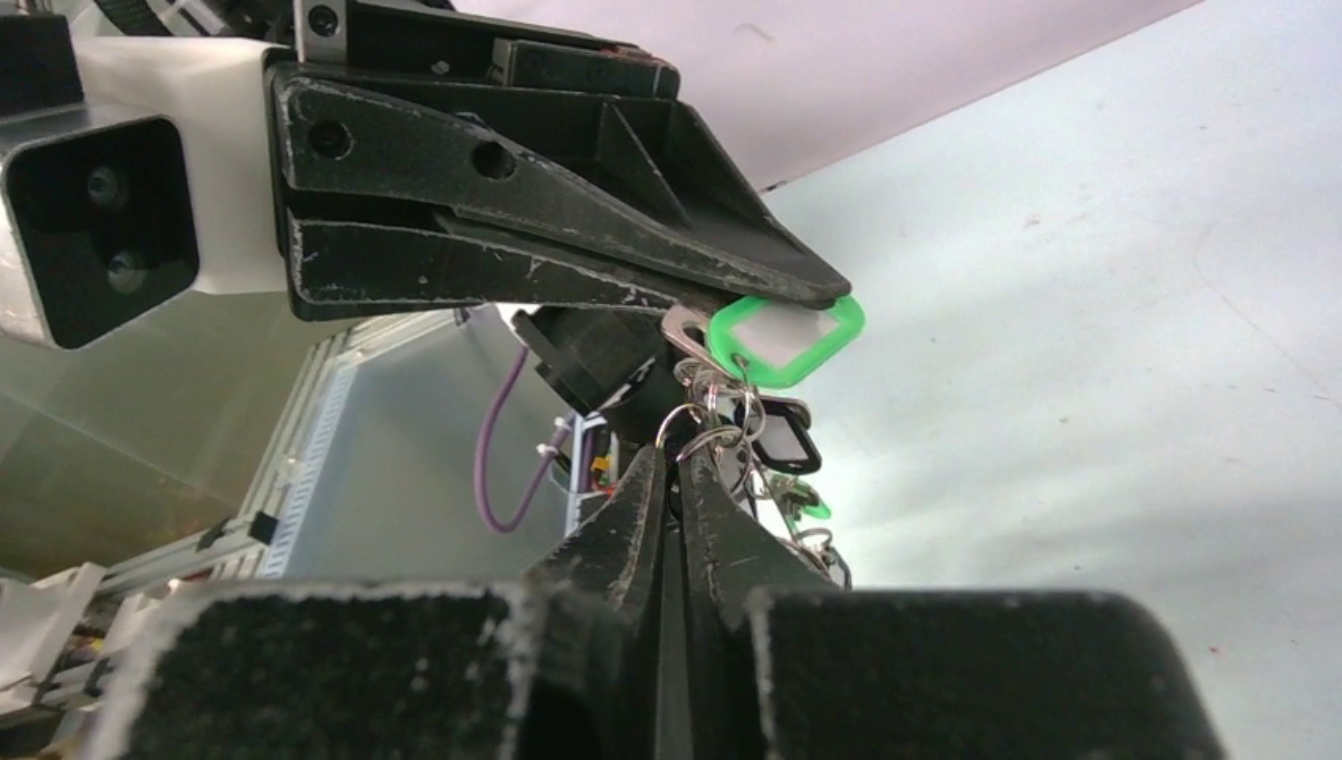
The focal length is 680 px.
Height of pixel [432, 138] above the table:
0.344 meters
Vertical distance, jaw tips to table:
0.276 meters
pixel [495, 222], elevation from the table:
0.323 meters
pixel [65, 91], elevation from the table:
0.384 meters
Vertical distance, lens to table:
0.387 meters
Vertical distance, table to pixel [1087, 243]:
0.000 meters
